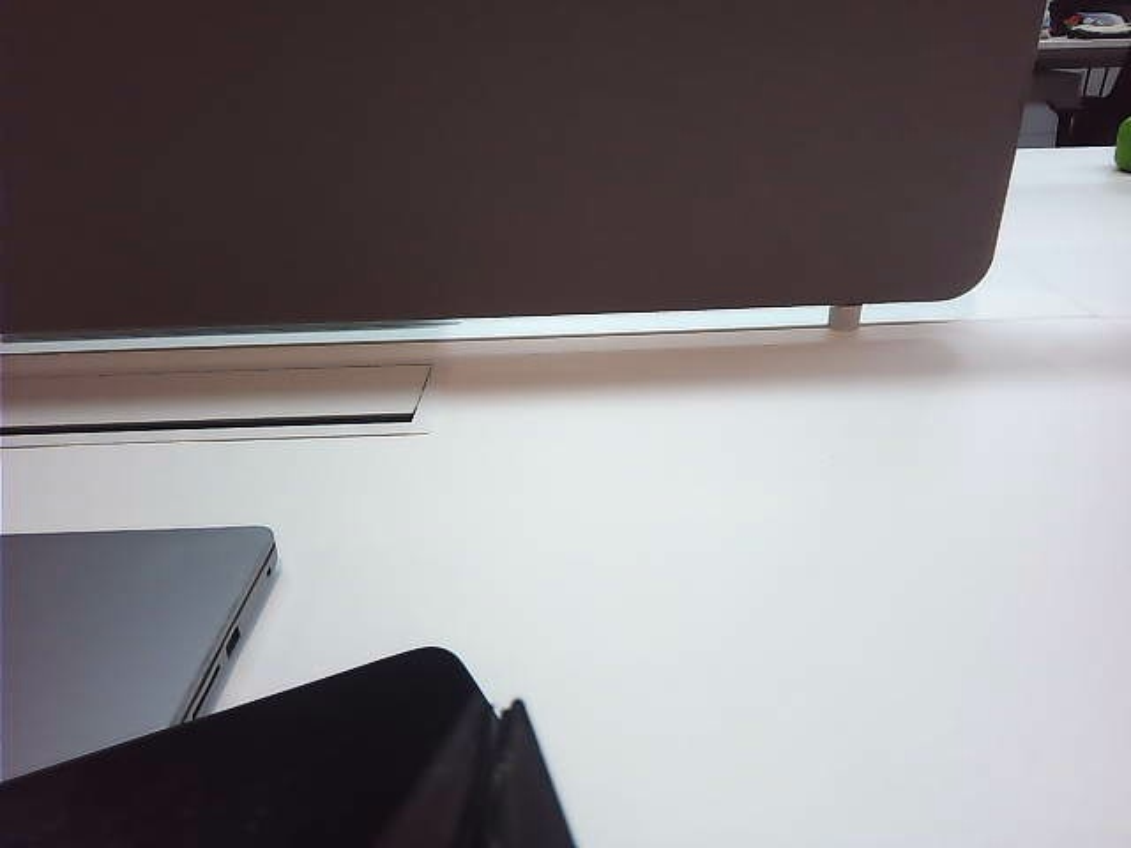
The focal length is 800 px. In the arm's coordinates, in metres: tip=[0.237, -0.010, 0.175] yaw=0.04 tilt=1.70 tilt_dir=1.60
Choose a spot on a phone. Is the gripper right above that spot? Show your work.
Phone: at (250, 762)
Going straight down, the gripper lands: below the image
Gap right in the image ~ -0.098 m
Gap up in the image ~ 0.116 m
Image right, in the arm's axes = (cos(yaw), sin(yaw)) = (cos(0.04), sin(0.04)) = (0.999, 0.040)
Image up, in the arm's axes = (-sin(yaw), cos(yaw)) = (-0.040, 0.999)
Move = gap right * image right + gap up * image up = -0.098 * (0.999, 0.040) + 0.116 * (-0.040, 0.999) = (-0.103, 0.112) m
Target = tip + move = (0.237, -0.010) + (-0.103, 0.112) = (0.134, 0.102) m
Length of the move = sqrt((-0.103)**2 + 0.112**2) = 0.152 m
Lined up (within 0.02 m)? 0.152 >= 0.02, so no
